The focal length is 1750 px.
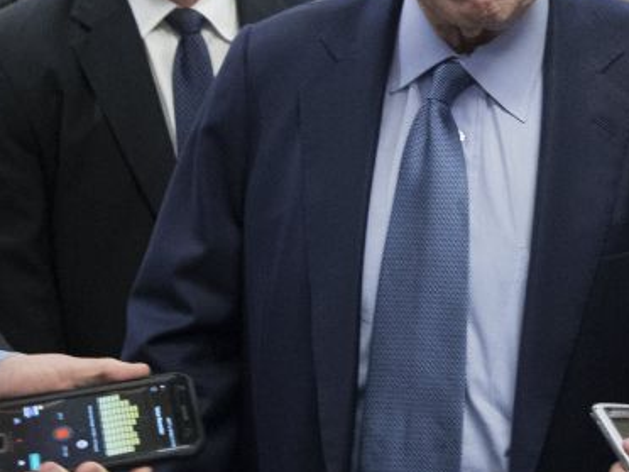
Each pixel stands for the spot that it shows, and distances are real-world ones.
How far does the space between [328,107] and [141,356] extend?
40 cm

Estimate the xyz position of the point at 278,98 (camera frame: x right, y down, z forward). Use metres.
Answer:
(-0.05, -0.18, 2.31)

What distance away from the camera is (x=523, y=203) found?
2196mm

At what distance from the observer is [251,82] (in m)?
2.36

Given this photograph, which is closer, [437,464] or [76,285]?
[437,464]

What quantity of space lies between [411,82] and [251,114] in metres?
0.22

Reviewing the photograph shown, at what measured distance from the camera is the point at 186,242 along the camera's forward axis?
2313mm

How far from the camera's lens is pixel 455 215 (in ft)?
7.09

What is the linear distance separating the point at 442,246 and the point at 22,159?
125cm

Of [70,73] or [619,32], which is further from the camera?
[70,73]

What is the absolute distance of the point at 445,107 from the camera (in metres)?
2.23

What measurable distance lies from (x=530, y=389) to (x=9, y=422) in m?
0.62

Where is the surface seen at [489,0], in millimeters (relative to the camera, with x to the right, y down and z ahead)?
(219, -295, 2189)

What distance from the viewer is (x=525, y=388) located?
2100 mm

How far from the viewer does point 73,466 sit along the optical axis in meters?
1.86

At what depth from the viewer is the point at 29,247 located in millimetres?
3178

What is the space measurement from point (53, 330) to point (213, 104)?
964mm

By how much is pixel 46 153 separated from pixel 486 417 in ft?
4.34

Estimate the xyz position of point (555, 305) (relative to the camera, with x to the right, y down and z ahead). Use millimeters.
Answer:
(292, 84, 2110)

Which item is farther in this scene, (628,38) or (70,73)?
(70,73)

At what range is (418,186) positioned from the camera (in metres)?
2.19
